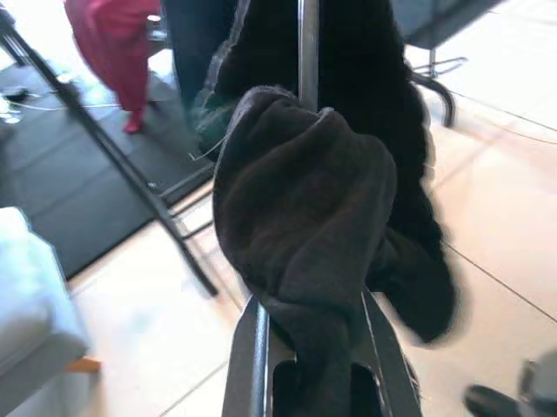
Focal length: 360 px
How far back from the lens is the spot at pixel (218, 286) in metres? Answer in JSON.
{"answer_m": 1.102}
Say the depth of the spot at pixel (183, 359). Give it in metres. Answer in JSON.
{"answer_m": 0.961}
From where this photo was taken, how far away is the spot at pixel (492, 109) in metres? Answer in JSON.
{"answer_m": 1.218}
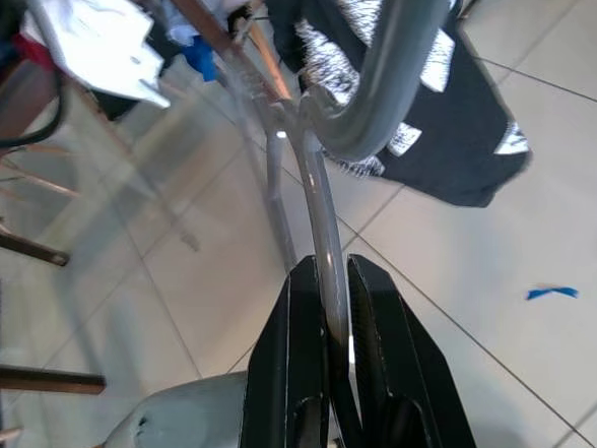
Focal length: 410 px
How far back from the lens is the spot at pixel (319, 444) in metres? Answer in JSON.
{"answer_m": 0.068}
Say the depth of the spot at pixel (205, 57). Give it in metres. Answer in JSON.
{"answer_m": 1.025}
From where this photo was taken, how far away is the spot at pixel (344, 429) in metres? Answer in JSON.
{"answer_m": 0.078}
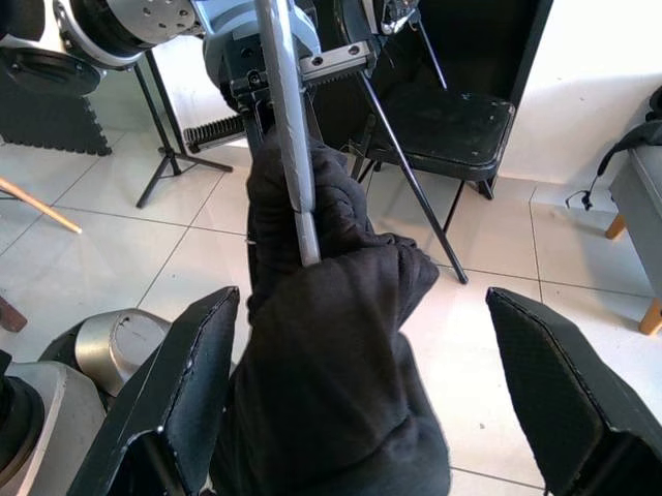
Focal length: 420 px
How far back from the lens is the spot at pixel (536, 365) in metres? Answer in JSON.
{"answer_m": 0.088}
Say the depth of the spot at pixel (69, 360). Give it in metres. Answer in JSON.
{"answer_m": 0.385}
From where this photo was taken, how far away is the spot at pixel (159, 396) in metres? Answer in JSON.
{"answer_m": 0.071}
